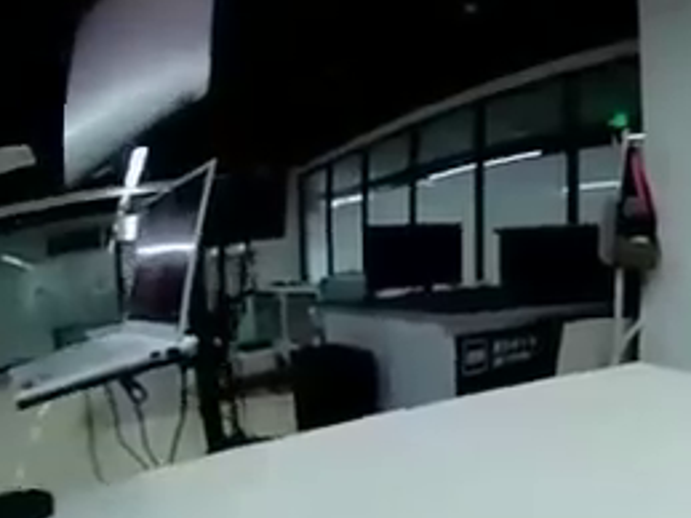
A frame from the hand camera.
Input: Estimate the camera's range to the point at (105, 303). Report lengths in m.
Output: 5.46 metres
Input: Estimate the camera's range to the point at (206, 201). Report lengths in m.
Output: 0.74 metres
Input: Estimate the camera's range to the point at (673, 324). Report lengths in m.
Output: 2.22 metres
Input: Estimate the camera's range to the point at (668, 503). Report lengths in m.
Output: 0.39 metres
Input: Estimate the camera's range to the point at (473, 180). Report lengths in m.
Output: 4.24 metres
